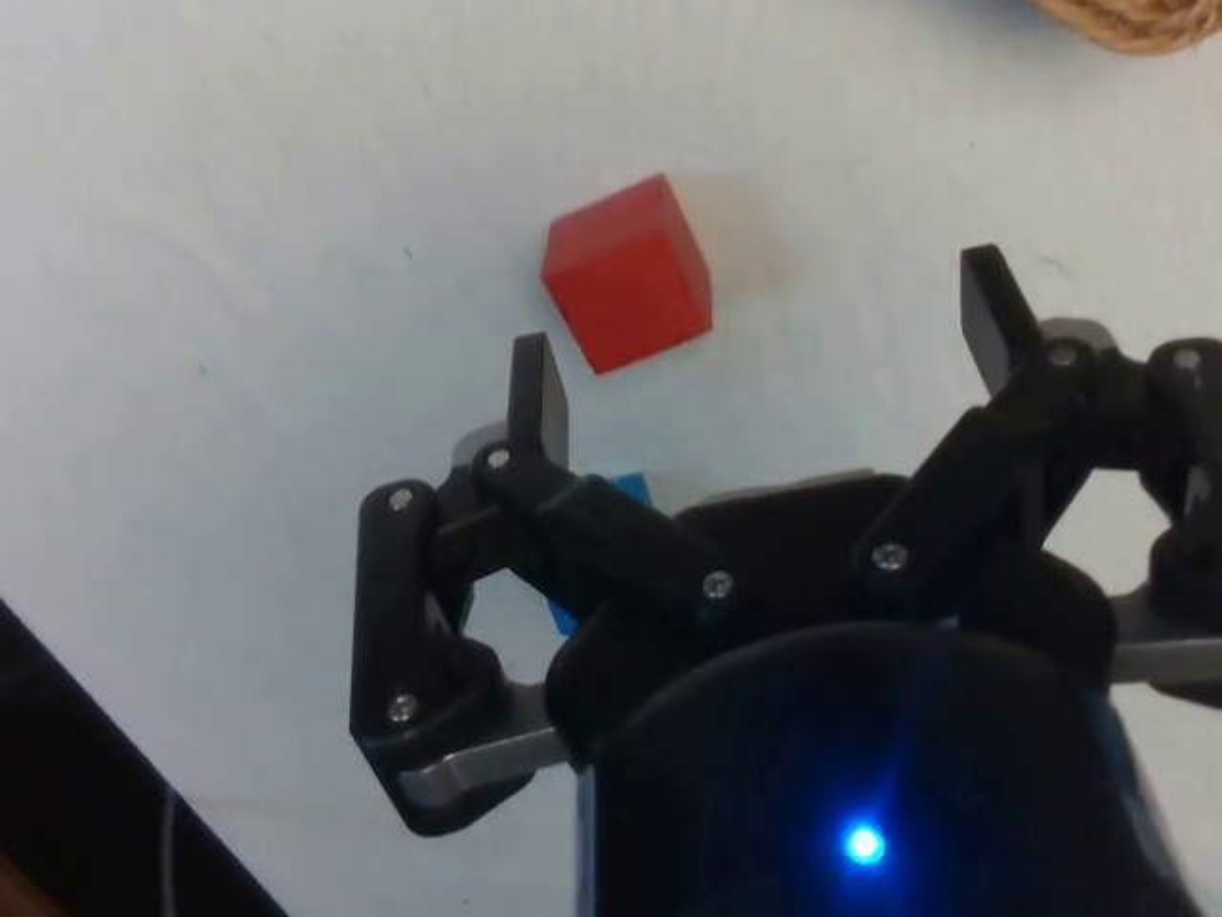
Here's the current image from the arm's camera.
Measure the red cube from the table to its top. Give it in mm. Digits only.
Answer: 50
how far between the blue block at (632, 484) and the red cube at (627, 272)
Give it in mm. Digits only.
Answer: 135
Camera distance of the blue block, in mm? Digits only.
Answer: 530
